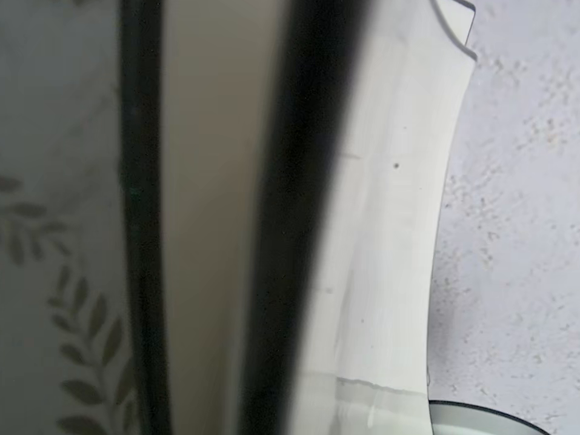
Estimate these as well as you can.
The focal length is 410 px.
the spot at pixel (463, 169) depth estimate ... 31.9 cm
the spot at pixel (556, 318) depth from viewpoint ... 32.2 cm
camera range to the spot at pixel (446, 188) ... 33.0 cm
